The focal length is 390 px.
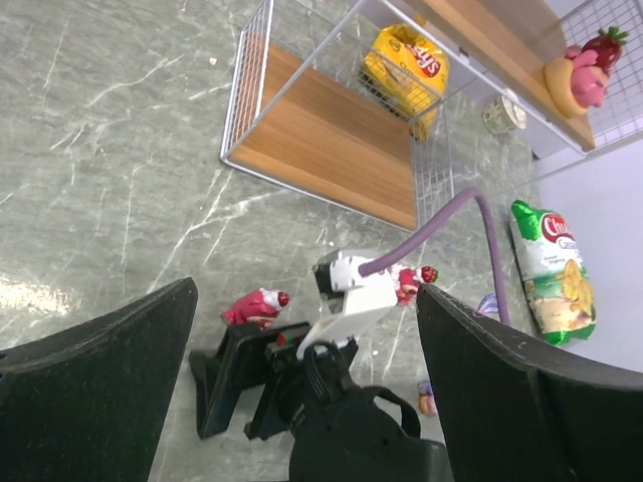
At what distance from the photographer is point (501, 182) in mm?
811

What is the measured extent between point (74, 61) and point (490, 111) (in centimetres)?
76.4

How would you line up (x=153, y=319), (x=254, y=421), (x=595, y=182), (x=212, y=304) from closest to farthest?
(x=153, y=319) → (x=254, y=421) → (x=212, y=304) → (x=595, y=182)

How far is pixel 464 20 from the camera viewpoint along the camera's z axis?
29.4 centimetres

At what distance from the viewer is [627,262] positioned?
76.8 cm

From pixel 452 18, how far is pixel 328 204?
0.861 ft

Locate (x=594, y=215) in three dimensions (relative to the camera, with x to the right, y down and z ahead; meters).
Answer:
(0.594, -0.061, 0.843)

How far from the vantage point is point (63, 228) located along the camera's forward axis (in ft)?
1.051

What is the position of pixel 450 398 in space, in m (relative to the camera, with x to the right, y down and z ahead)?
(0.036, 0.043, 0.109)

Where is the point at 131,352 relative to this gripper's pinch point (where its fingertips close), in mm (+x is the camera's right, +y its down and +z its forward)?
(-43, 11, -49)

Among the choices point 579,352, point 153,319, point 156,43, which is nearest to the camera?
point 153,319

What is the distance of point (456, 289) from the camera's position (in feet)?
2.012

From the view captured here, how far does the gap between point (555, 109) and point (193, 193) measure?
13.80 inches

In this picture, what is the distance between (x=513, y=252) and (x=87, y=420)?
796 millimetres

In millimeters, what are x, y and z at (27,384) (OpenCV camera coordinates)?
(-49, 24, 65)

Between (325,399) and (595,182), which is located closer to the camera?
(325,399)

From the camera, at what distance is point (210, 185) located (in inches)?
16.20

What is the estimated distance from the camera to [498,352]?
0.268ft

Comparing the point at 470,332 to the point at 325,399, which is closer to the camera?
the point at 470,332

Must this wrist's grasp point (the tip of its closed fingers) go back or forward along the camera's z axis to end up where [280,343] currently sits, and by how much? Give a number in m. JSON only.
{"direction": "forward", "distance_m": 0.105}

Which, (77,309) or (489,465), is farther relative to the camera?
(77,309)

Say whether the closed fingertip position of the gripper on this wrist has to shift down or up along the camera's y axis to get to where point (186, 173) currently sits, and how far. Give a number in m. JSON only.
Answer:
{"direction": "up", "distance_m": 0.089}

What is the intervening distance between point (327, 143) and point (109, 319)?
0.444 metres

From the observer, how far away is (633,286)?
74.8 centimetres

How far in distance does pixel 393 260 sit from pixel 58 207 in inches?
10.93

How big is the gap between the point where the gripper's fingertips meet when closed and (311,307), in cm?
29.7

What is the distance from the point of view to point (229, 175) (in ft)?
1.407
